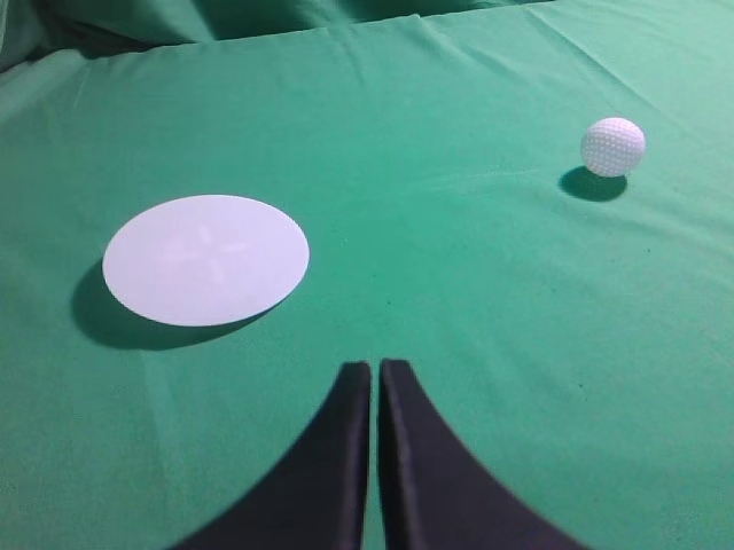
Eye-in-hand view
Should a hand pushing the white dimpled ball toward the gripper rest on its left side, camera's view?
no
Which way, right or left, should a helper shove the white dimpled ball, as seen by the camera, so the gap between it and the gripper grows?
right
